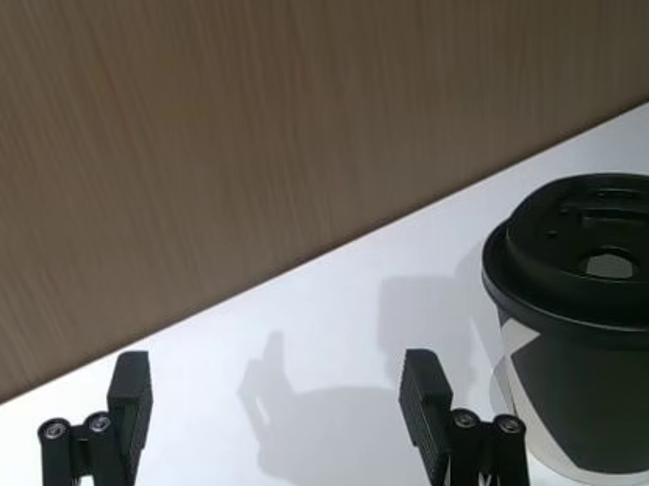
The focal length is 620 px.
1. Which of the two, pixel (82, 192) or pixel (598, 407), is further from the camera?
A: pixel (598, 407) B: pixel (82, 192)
B
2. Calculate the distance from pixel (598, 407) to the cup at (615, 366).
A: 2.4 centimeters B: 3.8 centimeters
A
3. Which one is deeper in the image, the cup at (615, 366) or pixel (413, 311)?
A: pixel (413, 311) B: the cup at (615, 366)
A
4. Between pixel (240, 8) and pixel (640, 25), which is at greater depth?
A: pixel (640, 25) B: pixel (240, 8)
A
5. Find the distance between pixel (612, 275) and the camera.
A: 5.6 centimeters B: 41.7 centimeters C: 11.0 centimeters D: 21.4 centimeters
D
